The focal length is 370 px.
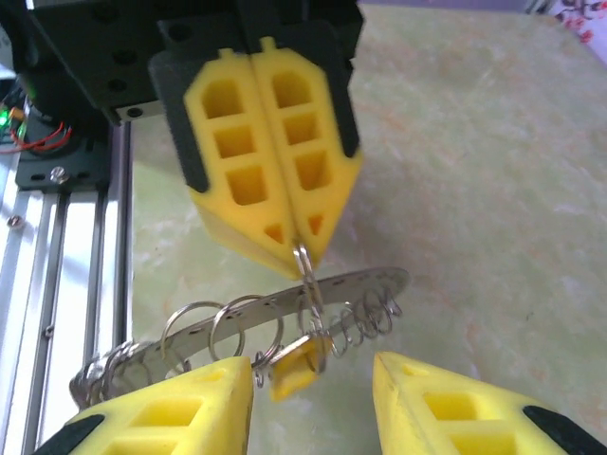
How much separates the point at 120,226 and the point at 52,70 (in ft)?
0.433

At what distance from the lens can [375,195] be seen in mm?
372

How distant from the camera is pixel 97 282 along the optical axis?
0.283 m

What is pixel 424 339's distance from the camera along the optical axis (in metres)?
0.303

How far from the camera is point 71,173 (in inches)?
12.44

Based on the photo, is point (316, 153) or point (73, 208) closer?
point (316, 153)

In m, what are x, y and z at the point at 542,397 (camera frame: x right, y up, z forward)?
(0.191, -0.137, 0.294)

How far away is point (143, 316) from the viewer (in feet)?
0.898

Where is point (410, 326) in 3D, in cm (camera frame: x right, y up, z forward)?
(8.6, -8.2, 30.6)

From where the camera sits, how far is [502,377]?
29.7 centimetres

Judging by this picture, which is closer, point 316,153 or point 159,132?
point 316,153

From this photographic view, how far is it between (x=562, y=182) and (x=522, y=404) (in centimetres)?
46.1

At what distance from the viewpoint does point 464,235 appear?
14.39 inches

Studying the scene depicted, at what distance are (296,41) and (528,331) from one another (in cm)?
32.9

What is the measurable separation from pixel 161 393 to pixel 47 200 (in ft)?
1.011

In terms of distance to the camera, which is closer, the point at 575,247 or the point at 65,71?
the point at 65,71

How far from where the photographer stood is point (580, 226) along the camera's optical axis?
0.400 metres
